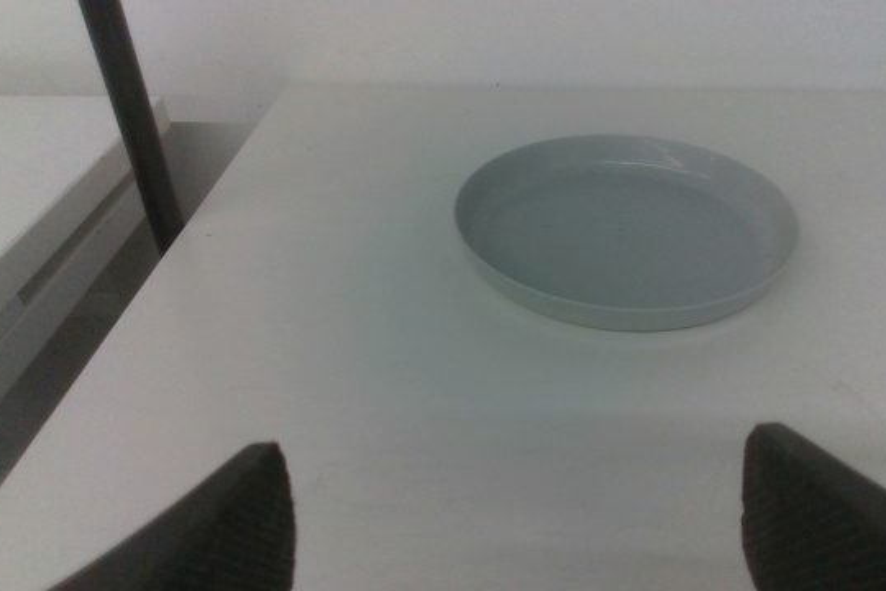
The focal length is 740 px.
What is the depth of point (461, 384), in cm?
32.3
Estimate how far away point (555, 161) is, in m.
0.47
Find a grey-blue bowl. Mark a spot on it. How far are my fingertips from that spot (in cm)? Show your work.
Where the fingertips would meet: at (531, 477), depth ≈ 11.9 cm
Grey-blue bowl: at (625, 230), depth ≈ 42.3 cm
Ahead = object depth - fingertip depth = 42.3 - 11.9 = 30.4 cm
Right of the fingertips ≈ 6.3 cm
Down from the fingertips ≈ -6.8 cm
Total distance = √(ahead² + right² + down²) = √(30.4² + 6.3² + (-6.8)²) = 31.8 cm
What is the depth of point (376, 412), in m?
0.31
